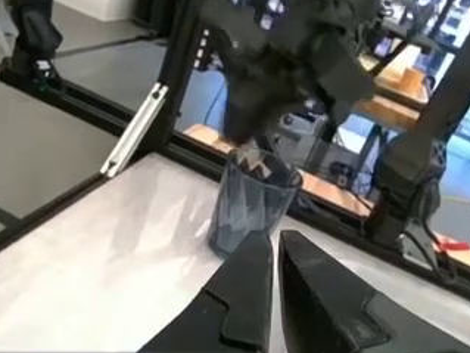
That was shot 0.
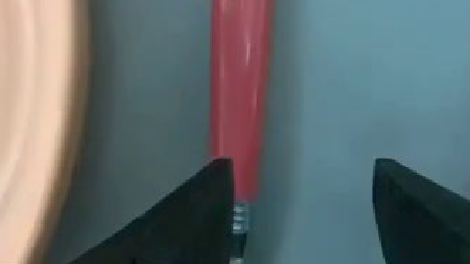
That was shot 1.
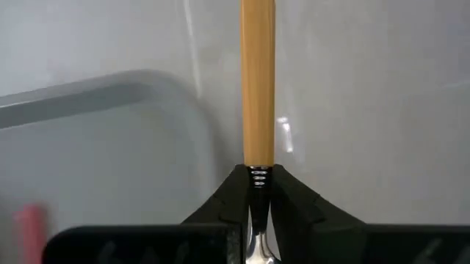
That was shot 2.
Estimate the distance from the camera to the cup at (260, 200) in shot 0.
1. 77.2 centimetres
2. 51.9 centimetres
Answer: 2
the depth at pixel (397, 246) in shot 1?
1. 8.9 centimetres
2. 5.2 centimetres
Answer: 1
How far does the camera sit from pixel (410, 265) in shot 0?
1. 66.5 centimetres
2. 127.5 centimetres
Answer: 1
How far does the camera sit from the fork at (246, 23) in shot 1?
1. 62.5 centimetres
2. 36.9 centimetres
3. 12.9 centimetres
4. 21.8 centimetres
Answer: 3
